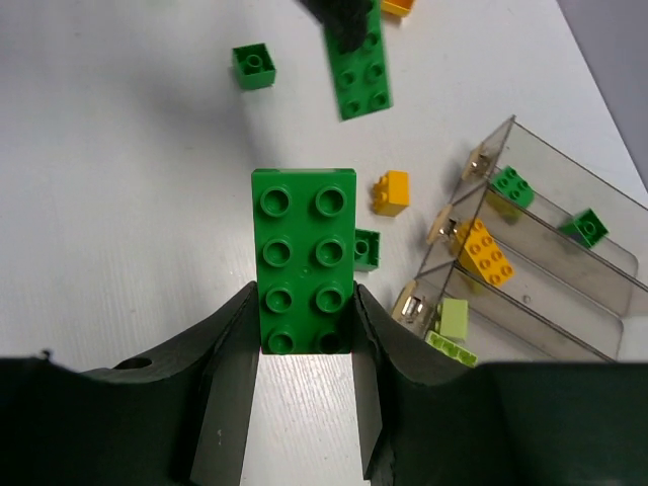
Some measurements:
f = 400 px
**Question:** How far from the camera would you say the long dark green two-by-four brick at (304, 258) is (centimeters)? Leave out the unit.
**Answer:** 12.7

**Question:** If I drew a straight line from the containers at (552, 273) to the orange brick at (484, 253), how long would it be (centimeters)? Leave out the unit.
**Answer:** 9.3

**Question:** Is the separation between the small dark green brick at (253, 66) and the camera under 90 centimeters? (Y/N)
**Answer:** Y

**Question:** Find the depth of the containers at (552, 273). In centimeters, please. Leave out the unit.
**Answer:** 39.7

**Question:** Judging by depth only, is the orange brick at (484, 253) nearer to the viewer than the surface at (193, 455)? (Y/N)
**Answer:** N

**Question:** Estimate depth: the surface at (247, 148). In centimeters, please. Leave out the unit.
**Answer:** 35.9

